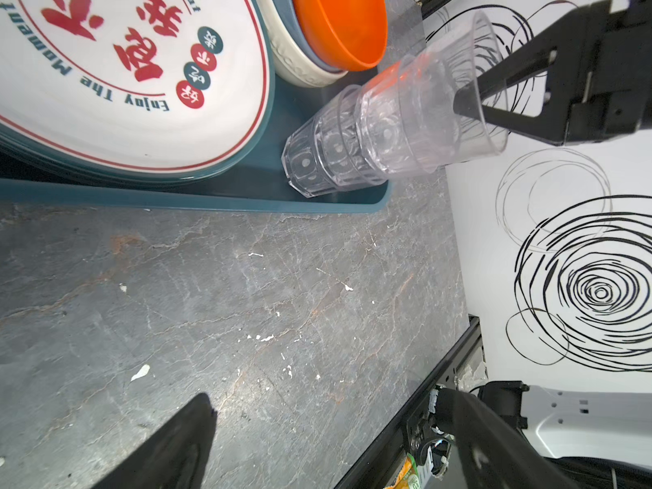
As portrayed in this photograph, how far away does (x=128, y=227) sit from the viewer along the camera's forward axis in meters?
0.193

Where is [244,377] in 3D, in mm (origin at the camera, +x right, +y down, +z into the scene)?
(-70, 108, 237)

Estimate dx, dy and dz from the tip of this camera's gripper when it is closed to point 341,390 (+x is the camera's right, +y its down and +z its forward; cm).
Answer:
(1.6, 10.6, 22.2)

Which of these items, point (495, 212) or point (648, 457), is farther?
point (495, 212)

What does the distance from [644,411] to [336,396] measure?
12.70 inches

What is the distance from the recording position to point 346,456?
1.015ft

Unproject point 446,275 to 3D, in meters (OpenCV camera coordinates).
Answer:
(0.256, 0.062, 0.569)

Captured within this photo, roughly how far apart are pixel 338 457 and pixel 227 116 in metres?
0.337

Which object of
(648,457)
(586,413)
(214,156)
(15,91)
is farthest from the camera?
(586,413)

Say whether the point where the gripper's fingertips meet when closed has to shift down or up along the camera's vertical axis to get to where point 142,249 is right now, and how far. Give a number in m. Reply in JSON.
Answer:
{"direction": "up", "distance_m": 0.049}

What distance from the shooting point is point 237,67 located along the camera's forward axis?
0.736 ft

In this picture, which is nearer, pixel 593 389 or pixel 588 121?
pixel 588 121

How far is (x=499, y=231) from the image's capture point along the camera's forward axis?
0.622 meters

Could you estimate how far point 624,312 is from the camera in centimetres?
50.0

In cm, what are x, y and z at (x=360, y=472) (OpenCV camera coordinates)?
(4.1, 25.3, 31.8)

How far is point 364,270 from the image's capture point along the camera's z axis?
372 millimetres

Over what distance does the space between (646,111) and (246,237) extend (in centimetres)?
28.2

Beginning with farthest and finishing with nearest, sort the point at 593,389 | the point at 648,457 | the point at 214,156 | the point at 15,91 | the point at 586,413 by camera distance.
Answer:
the point at 593,389
the point at 586,413
the point at 648,457
the point at 214,156
the point at 15,91

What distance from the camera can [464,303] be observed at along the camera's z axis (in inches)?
24.52

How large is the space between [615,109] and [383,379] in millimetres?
346

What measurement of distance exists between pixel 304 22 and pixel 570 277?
2.163 ft

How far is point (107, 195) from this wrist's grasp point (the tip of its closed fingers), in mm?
129

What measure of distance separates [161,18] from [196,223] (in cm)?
13.3

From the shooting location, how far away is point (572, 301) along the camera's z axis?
550 mm

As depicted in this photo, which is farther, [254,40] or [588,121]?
[254,40]

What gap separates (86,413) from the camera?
0.167 meters

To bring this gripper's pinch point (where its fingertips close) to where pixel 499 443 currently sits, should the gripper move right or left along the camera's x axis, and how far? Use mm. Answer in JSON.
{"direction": "right", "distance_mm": 41}
